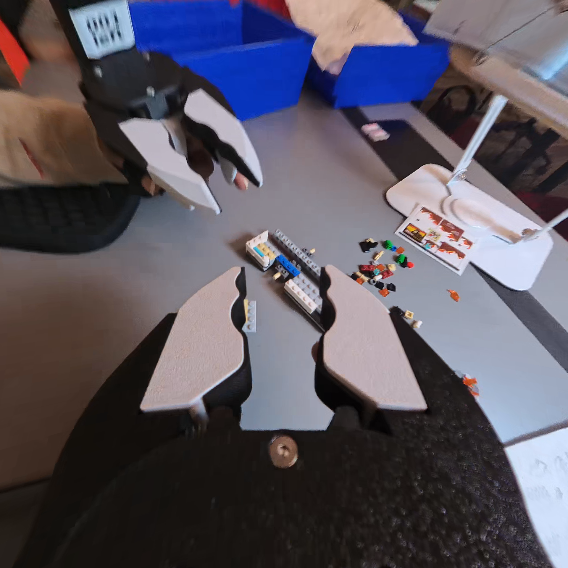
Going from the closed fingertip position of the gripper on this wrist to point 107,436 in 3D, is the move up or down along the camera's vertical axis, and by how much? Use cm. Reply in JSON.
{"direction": "down", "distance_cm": 4.4}

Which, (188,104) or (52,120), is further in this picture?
(52,120)

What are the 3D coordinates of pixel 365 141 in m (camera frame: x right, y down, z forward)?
(0.154, -0.268, 0.448)

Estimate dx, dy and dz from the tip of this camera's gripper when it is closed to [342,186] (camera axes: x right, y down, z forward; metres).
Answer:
(0.092, -0.143, 0.227)

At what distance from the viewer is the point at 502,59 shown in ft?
0.782

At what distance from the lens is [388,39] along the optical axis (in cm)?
47.4

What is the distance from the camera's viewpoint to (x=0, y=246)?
25.0cm

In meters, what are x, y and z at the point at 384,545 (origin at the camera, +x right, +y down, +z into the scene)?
(0.016, 0.042, 0.038)

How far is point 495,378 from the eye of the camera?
242 millimetres

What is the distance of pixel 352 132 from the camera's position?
457 millimetres

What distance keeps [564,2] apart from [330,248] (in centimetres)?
28.4

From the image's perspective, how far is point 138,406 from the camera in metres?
0.062

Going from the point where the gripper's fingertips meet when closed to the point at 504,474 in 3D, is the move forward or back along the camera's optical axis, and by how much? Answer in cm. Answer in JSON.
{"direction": "back", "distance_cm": 9.5}

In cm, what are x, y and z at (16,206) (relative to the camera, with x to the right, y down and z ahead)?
(-28.8, -8.4, 25.6)

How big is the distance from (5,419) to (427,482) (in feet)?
0.921

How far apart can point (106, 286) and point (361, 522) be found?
28.4cm

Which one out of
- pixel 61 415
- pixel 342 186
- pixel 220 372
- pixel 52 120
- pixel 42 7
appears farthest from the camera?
pixel 42 7

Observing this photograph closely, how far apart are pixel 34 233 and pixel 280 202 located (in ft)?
0.898

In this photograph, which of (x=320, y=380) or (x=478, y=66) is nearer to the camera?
(x=320, y=380)

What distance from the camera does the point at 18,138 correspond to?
0.763 ft

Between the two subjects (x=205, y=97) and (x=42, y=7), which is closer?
(x=205, y=97)

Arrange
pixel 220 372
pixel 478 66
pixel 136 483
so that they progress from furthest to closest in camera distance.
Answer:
pixel 478 66
pixel 220 372
pixel 136 483

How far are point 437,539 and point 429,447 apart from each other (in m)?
0.017

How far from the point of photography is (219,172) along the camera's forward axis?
0.355 meters

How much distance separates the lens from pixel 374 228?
33.3cm

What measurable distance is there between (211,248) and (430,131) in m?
0.529

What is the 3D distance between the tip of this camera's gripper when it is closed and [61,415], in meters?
0.209
